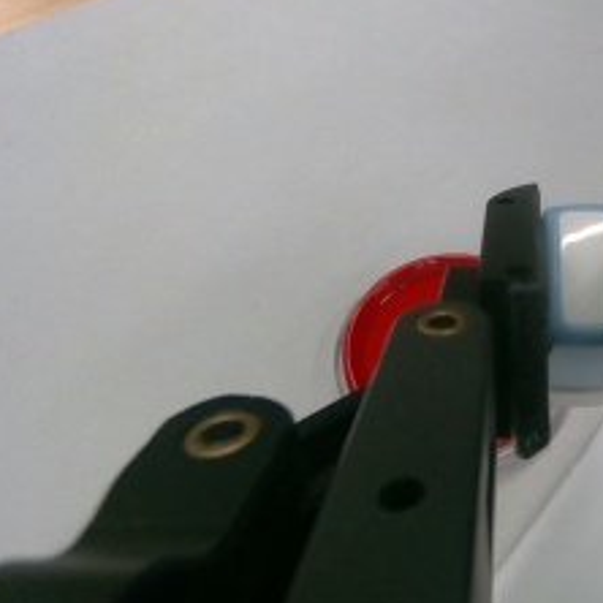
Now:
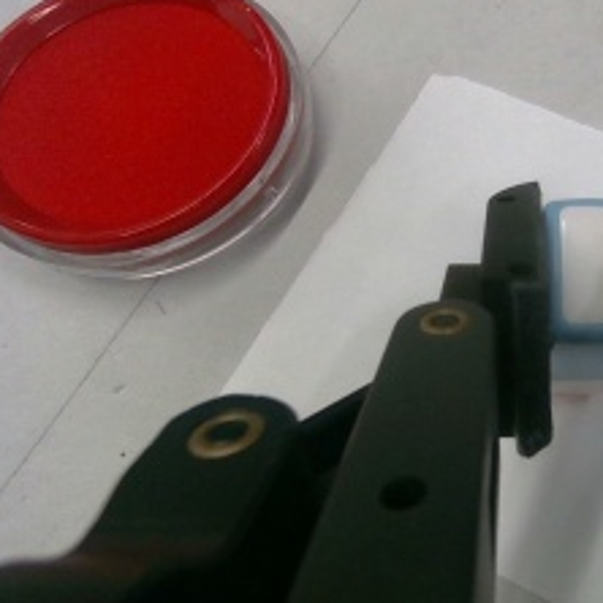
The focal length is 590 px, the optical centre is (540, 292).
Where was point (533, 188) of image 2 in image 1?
on the gripper
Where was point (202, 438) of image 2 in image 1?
on the gripper
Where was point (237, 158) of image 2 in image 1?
hidden
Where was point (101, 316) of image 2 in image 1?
hidden
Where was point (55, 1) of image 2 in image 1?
[419, 265]
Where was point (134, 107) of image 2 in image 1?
hidden
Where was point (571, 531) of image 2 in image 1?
out of view
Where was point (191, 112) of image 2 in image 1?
hidden
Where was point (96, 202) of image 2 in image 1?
hidden
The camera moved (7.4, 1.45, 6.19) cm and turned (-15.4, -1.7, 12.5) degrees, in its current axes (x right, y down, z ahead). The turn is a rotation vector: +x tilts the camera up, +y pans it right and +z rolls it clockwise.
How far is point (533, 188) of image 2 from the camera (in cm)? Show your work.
Match in image 1: it moves with the camera, so can't triangulate
Estimated depth ≈ 11.5 cm
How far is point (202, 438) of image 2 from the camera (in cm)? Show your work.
Match in image 1: it moves with the camera, so can't triangulate
Estimated depth ≈ 6.1 cm
